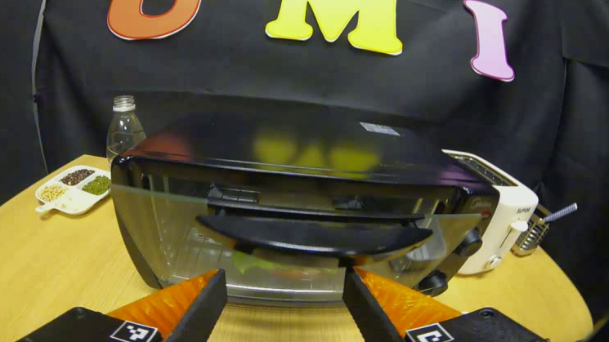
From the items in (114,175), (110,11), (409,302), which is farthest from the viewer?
(110,11)

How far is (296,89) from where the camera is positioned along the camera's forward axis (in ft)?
1.841

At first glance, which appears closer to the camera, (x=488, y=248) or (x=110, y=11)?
(x=488, y=248)

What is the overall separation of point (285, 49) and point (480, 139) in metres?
0.584

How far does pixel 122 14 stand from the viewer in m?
0.411

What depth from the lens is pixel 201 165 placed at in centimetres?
15.4

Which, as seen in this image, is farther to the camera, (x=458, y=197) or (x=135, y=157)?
(x=458, y=197)

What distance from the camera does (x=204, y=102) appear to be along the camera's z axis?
0.544 metres

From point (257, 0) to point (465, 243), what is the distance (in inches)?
25.24

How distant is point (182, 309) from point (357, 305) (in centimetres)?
8.6

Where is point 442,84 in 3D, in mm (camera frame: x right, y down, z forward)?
(357, -247, 569)

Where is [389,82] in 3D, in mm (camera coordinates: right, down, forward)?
(208, -239, 574)

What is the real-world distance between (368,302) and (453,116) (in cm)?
64.7

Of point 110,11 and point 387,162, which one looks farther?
point 110,11

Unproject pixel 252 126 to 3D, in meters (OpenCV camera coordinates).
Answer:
(-0.053, -0.052, 0.259)

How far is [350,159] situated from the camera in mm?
201

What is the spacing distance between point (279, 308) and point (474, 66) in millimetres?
738

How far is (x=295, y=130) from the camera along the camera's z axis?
261mm

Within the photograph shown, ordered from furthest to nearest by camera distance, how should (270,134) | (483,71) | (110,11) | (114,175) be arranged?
(483,71), (110,11), (270,134), (114,175)

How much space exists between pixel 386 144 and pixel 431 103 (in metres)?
0.433

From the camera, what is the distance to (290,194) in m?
0.167

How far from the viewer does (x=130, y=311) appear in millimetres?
80

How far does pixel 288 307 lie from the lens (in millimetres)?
243
